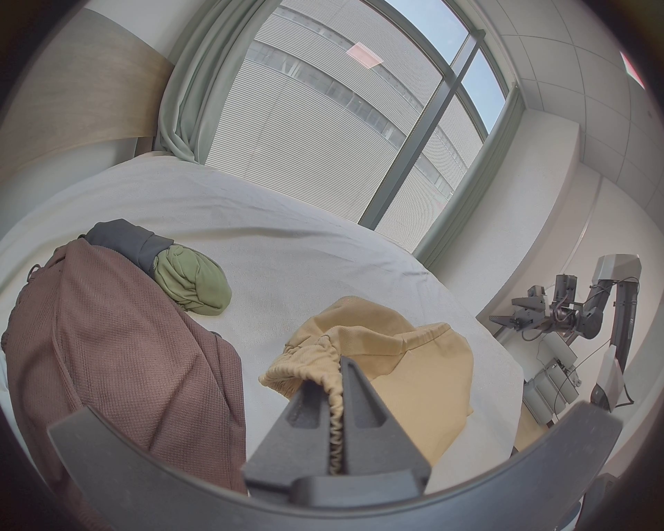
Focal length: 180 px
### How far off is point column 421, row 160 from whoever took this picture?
50.4 inches from the camera.

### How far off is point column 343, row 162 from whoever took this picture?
46.9 inches from the camera.

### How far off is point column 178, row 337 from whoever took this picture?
5.7 inches from the camera.

